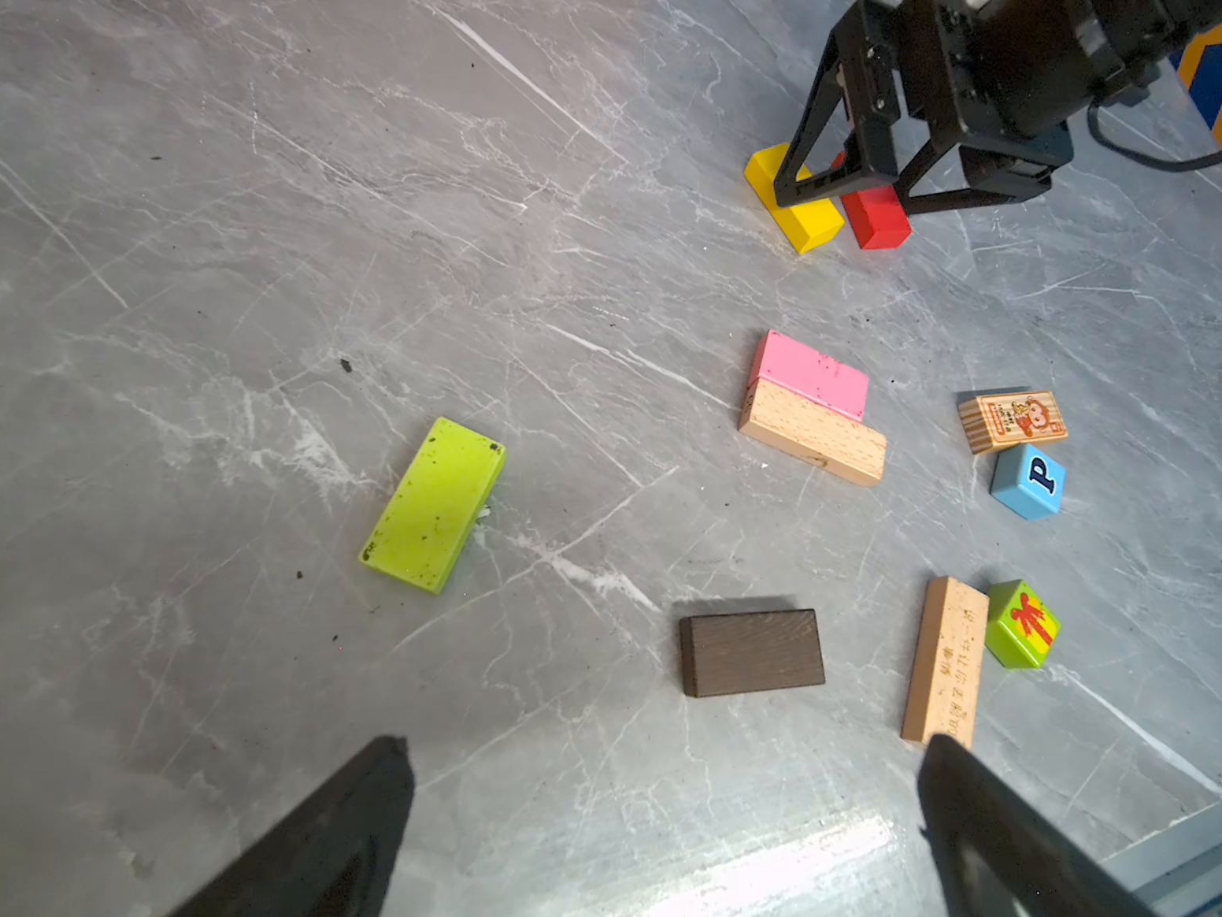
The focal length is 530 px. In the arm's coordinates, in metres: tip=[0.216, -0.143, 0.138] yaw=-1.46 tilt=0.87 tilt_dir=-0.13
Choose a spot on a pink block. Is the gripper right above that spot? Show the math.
Pink block: pixel (811, 377)
Where the gripper would land: (570, 722)
Error right in the picture ≈ 0.114 m
Error up in the picture ≈ 0.152 m
Picture right, in the arm's axes = (cos(yaw), sin(yaw)) = (cos(-1.46), sin(-1.46)) = (0.111, -0.994)
Picture up, in the arm's axes = (-sin(yaw), cos(yaw)) = (0.994, 0.111)
Move = error right * picture right + error up * picture up = 0.114 * (0.111, -0.994) + 0.152 * (0.994, 0.111) = (0.164, -0.096) m
Target = tip + move = (0.216, -0.143) + (0.164, -0.096) = (0.380, -0.239) m
Distance to move = sqrt(0.164^2 + (-0.096)^2) = 0.190 m
Lined up (within 0.02 m)? 0.190 >= 0.02, so no
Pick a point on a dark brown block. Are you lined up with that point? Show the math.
Dark brown block: pixel (749, 653)
Where the gripper would land: (570, 722)
Error right in the picture ≈ 0.072 m
Error up in the picture ≈ 0.024 m
Picture right, in the arm's axes = (cos(yaw), sin(yaw)) = (cos(-1.46), sin(-1.46)) = (0.111, -0.994)
Picture up, in the arm's axes = (-sin(yaw), cos(yaw)) = (0.994, 0.111)
Move = error right * picture right + error up * picture up = 0.072 * (0.111, -0.994) + 0.024 * (0.994, 0.111) = (0.032, -0.069) m
Target = tip + move = (0.216, -0.143) + (0.032, -0.069) = (0.248, -0.212) m
Distance to move = sqrt(0.032^2 + (-0.069)^2) = 0.076 m
Lined up (within 0.02 m)? 0.076 >= 0.02, so no
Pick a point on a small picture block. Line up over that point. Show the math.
Small picture block: pixel (1013, 421)
Where the gripper would land: (570, 722)
Error right in the picture ≈ 0.243 m
Error up in the picture ≈ 0.144 m
Picture right, in the arm's axes = (cos(yaw), sin(yaw)) = (cos(-1.46), sin(-1.46)) = (0.111, -0.994)
Picture up, in the arm's axes = (-sin(yaw), cos(yaw)) = (0.994, 0.111)
Move = error right * picture right + error up * picture up = 0.243 * (0.111, -0.994) + 0.144 * (0.994, 0.111) = (0.170, -0.226) m
Target = tip + move = (0.216, -0.143) + (0.170, -0.226) = (0.386, -0.369) m
Distance to move = sqrt(0.170^2 + (-0.226)^2) = 0.283 m
Lined up already (within 0.02 m)? 0.283 >= 0.02, so no
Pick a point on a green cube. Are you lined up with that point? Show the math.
Green cube: pixel (1020, 624)
Where the gripper would land: (570, 722)
Error right in the picture ≈ 0.213 m
Error up in the picture ≈ 0.038 m
Picture right, in the arm's axes = (cos(yaw), sin(yaw)) = (cos(-1.46), sin(-1.46)) = (0.111, -0.994)
Picture up, in the arm's axes = (-sin(yaw), cos(yaw)) = (0.994, 0.111)
Move = error right * picture right + error up * picture up = 0.213 * (0.111, -0.994) + 0.038 * (0.994, 0.111) = (0.061, -0.208) m
Target = tip + move = (0.216, -0.143) + (0.061, -0.208) = (0.277, -0.351) m
Distance to move = sqrt(0.061^2 + (-0.208)^2) = 0.217 m
Lined up (within 0.02 m)? 0.217 >= 0.02, so no
